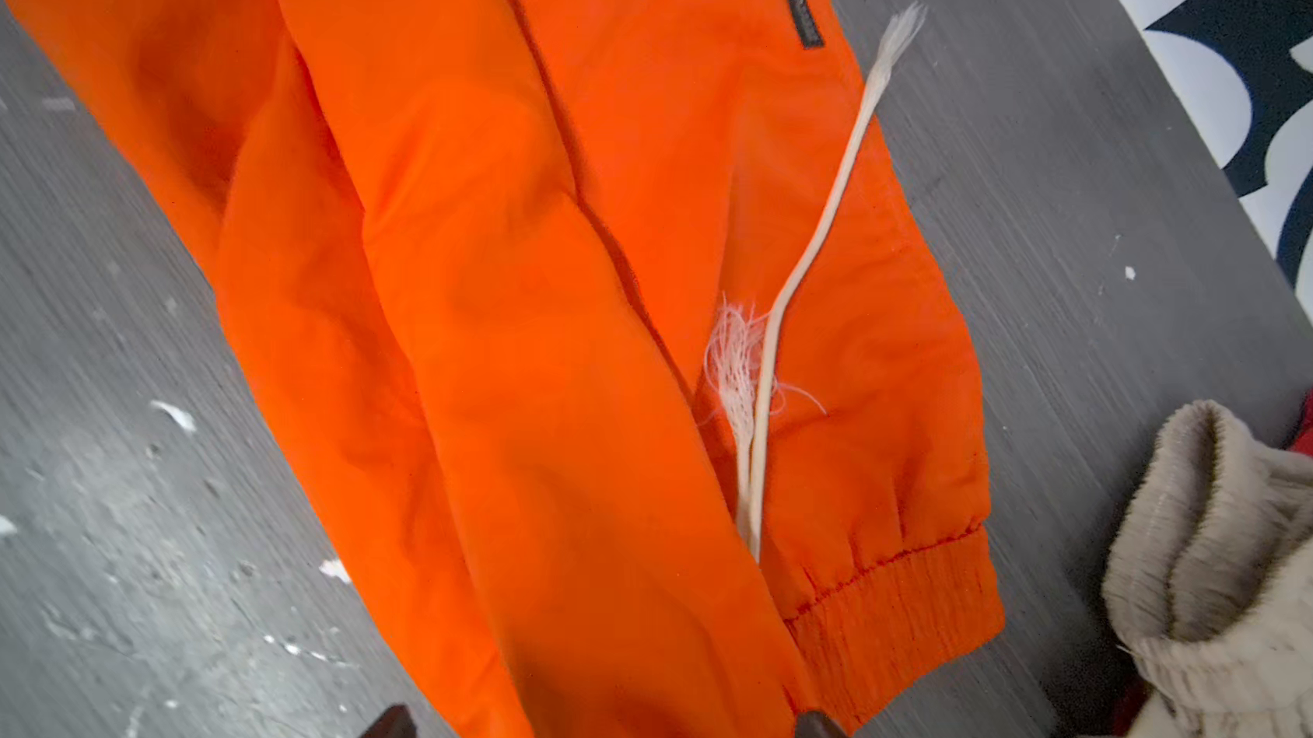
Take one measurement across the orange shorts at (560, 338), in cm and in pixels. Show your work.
Physical size ≈ 28.2 cm
Endpoints: (304, 491), (885, 146)
Apparent size = √((885 − 304)² + (491 − 146)²) = 676 px
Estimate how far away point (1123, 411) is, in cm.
27.0
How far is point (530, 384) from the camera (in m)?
0.179
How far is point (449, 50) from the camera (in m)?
0.187
